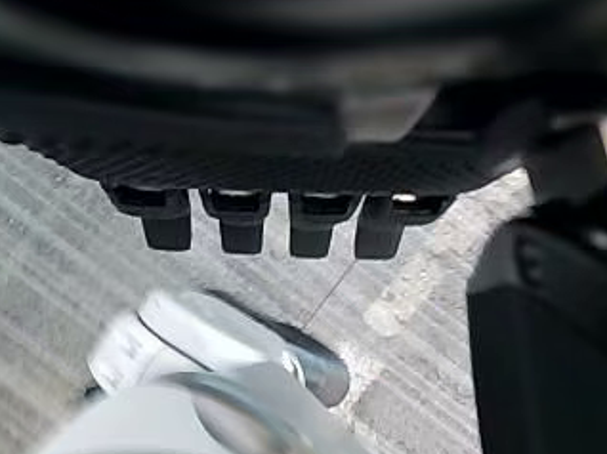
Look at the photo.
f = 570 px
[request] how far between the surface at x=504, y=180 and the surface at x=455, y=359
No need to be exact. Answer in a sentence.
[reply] A string stretched from the surface at x=504, y=180 to the surface at x=455, y=359 would measure 20 centimeters.
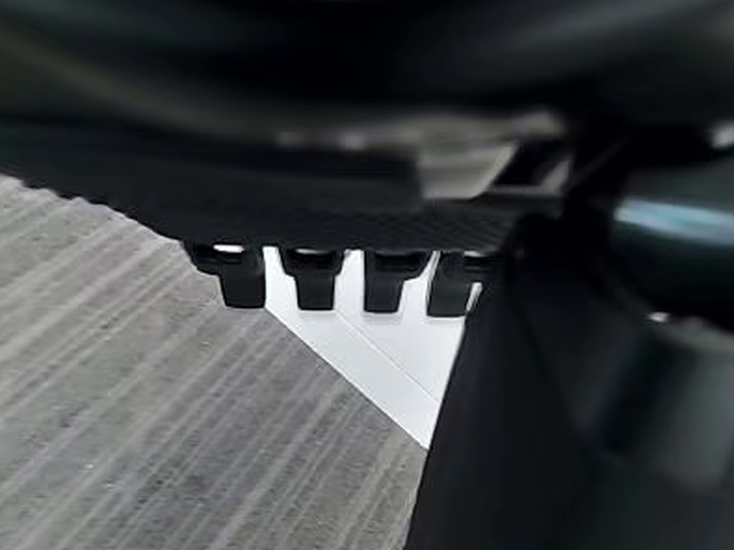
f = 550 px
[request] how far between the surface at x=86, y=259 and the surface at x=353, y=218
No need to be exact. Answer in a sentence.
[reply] A string stretched from the surface at x=86, y=259 to the surface at x=353, y=218 would measure 72 centimeters.
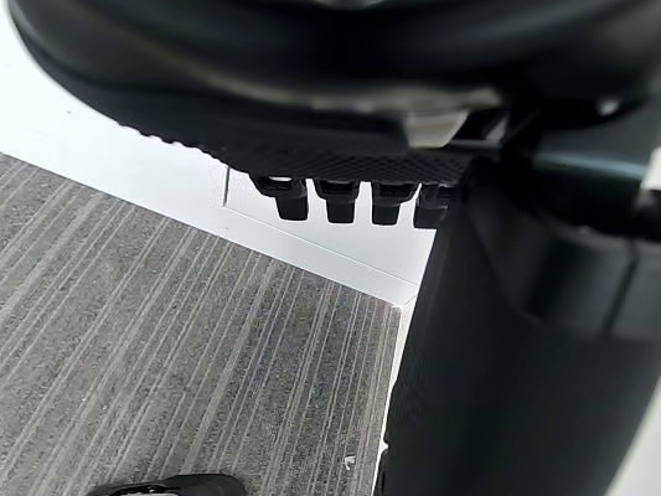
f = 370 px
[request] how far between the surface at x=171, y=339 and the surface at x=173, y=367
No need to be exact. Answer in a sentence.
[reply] A string stretched from the surface at x=171, y=339 to the surface at x=173, y=367 would measure 5 centimeters.
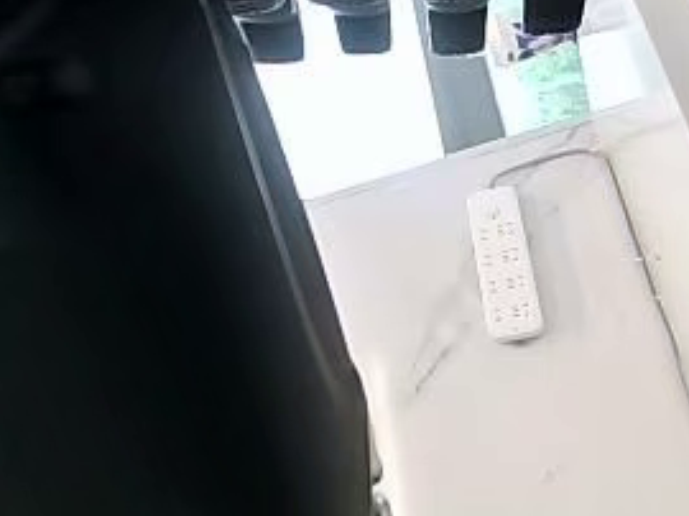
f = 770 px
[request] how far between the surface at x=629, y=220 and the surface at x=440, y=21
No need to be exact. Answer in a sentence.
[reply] A string stretched from the surface at x=629, y=220 to the surface at x=440, y=21 would measure 94 centimeters.
